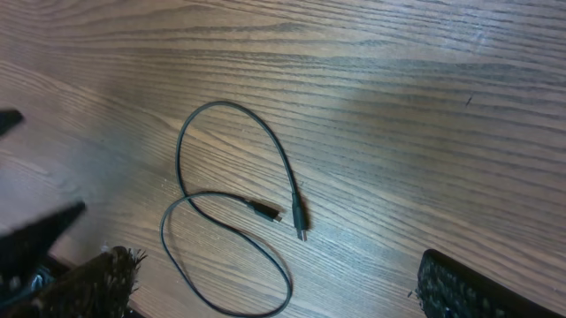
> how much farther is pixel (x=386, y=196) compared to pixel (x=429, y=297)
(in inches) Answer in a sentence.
Relative to pixel (x=429, y=297), pixel (x=386, y=196) is further back by 6.5 inches.
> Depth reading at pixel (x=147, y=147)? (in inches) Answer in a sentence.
Along the camera's viewing axis, pixel (x=147, y=147) is 14.1 inches out.
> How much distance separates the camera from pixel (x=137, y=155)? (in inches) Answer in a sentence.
In camera coordinates, pixel (x=137, y=155) has a depth of 14.5 inches.
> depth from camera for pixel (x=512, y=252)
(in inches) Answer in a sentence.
The distance from the camera to pixel (x=512, y=252) is 8.9 inches.
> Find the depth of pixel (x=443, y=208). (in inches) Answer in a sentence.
The picture puts pixel (x=443, y=208) at a depth of 9.4 inches.
